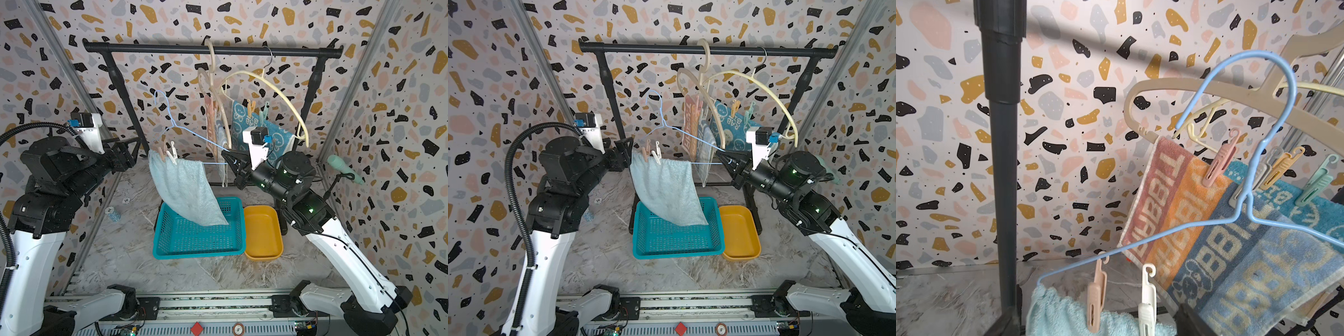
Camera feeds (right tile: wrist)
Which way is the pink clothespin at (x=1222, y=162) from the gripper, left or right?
right
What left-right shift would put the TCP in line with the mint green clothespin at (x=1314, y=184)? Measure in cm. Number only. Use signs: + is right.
+29.7
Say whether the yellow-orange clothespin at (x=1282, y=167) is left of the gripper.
No
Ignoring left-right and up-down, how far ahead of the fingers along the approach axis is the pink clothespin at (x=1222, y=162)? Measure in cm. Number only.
19.5
